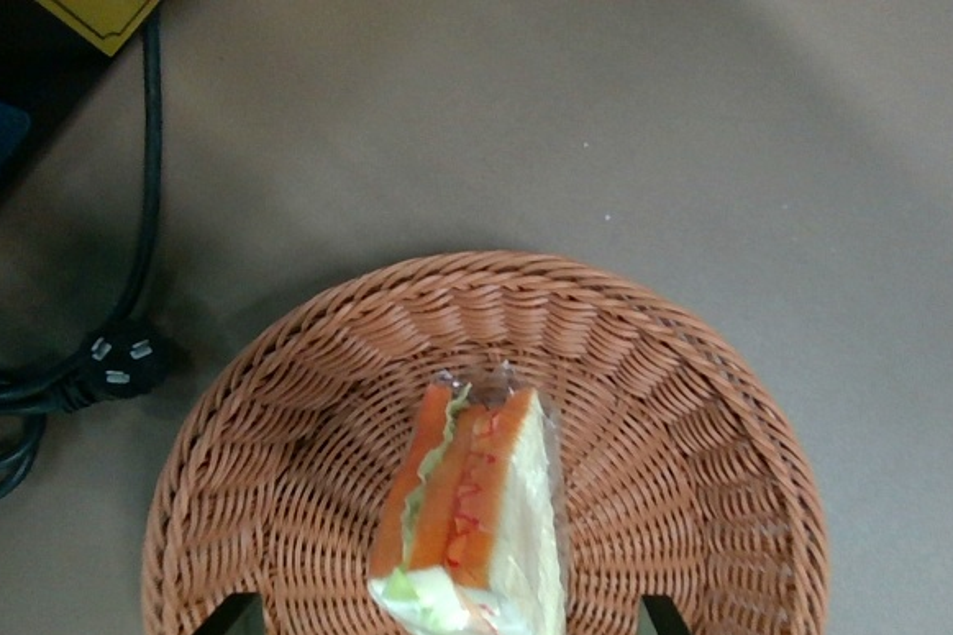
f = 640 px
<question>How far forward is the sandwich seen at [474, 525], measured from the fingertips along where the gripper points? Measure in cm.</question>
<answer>Roughly 4.0cm</answer>
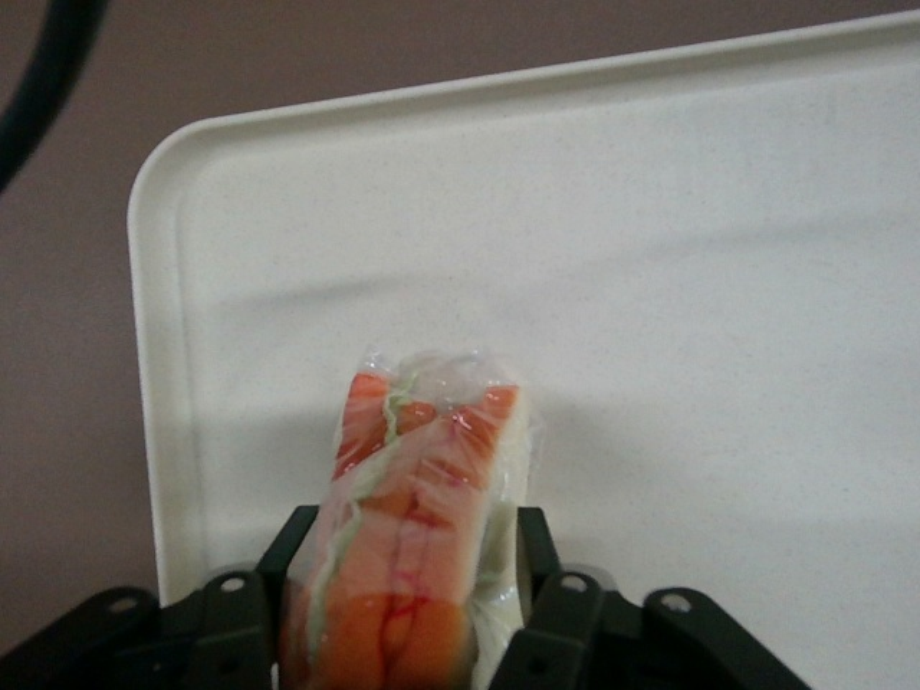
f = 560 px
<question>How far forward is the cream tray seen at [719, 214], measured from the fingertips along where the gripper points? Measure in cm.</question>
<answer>Roughly 2.7cm</answer>
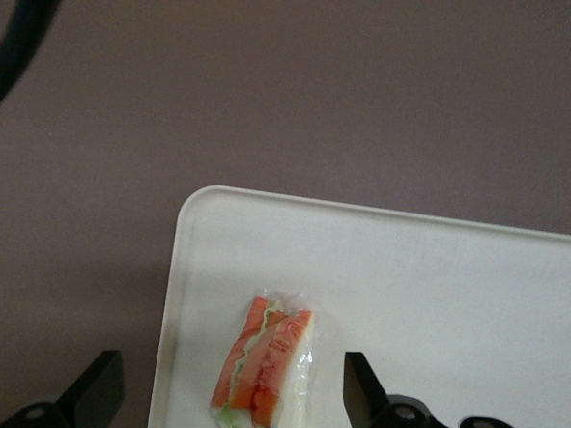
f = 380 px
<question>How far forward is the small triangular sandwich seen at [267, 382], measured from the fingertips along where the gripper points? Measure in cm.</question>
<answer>Roughly 7.8cm</answer>
